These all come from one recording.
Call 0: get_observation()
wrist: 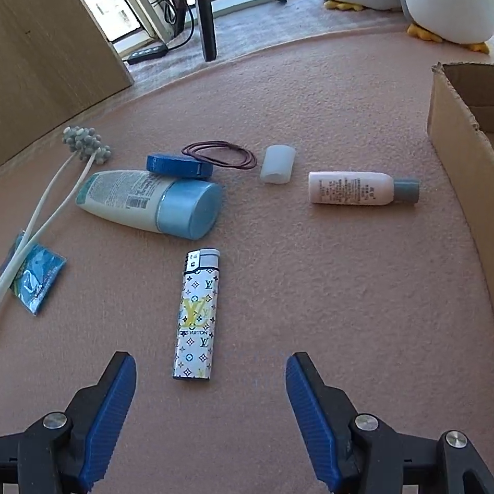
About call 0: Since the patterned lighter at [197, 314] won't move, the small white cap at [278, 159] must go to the left in the image to meet it.
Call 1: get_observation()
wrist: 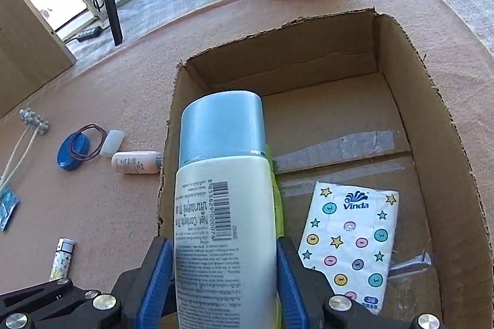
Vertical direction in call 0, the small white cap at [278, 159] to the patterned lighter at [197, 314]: down.
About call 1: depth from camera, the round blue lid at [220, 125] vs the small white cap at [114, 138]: closer
